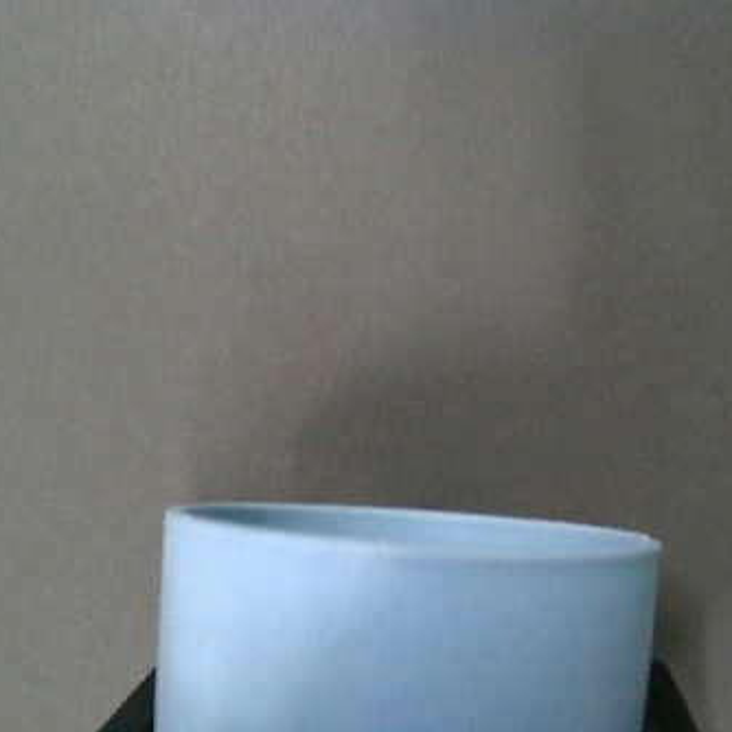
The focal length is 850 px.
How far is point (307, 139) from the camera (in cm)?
17.6
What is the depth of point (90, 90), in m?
0.177
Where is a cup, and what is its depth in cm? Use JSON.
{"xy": [402, 695], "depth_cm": 10.9}
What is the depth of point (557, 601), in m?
0.114
